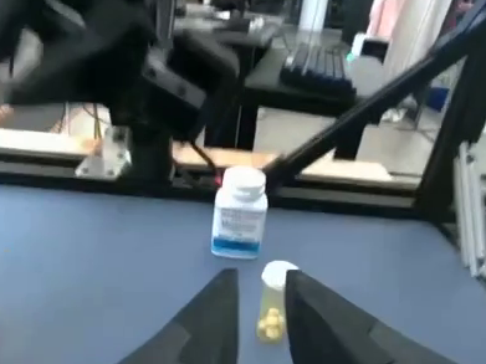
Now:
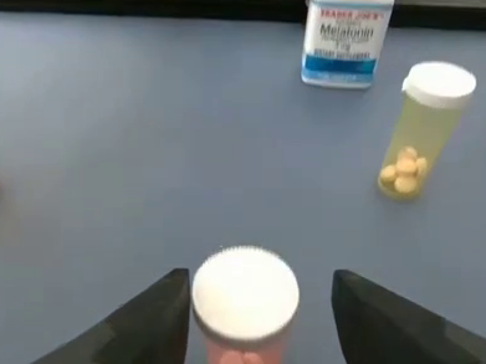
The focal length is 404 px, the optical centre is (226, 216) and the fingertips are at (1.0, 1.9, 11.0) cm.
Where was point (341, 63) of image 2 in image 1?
[237, 244]
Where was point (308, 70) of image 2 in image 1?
[215, 246]
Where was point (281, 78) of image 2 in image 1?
[196, 248]
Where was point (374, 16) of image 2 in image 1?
[255, 218]
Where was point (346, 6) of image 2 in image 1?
[237, 211]
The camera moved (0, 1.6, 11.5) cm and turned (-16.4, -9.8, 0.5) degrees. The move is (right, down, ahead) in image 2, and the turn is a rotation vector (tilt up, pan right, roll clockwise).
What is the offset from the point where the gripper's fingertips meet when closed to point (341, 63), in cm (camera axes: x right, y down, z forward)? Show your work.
In image 1: (237, 244)
Lens distortion: small
Without the rotation = (237, 244) rotated by (16.4, 9.8, -0.5) degrees = (308, 126)
Shift in y = 126 - 63 = 63 px
Pixels from centre = 126 - 216 = -90 px
Depth = (focal length * move down - pixels from centre * move ahead) / shift = (404 * 1.6 - (-90) * 11.5) / 63 = (646.4 - (-1035)) / 63 = 1681.4 / 63 = 26.7 cm
Right of the camera = (x - centre x) * depth / focal length = (341 - 226) * 26.7 / 404 = 7.6 cm
Down from the camera = (y - centre y) * depth / focal length = (63 - 216) * 26.7 / 404 = -10.1 cm
Offset = (right, down, depth) - fingertips = (7.6, -10.1, 26.7) - (1.0, 1.9, 11.0) = (6.6, -12.0, 15.7) cm
Between the fingers? no
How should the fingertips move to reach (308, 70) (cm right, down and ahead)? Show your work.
In image 1: (215, 246)
Lens distortion: small
Without the rotation = (215, 246) rotated by (16.4, 9.8, -0.5) degrees = (285, 128)
Shift in y = 128 - 70 = 58 px
Pixels from centre = 128 - 216 = -88 px
Depth = (focal length * move down - pixels from centre * move ahead) / shift = (404 * 1.6 - (-88) * 11.5) / 58 = (646.4 - (-1012)) / 58 = 1658.4 / 58 = 28.6 cm
Right of the camera = (x - centre x) * depth / focal length = (308 - 226) * 28.6 / 404 = 5.8 cm
Down from the camera = (y - centre y) * depth / focal length = (70 - 216) * 28.6 / 404 = -10.3 cm
Offset = (right, down, depth) - fingertips = (5.8, -10.3, 28.6) - (1.0, 1.9, 11.0) = (4.8, -12.2, 17.6) cm
Between the fingers? no
